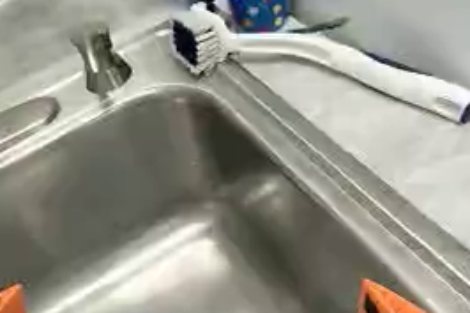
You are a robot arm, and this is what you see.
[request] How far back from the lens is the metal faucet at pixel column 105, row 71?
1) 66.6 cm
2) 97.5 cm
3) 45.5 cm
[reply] 3) 45.5 cm
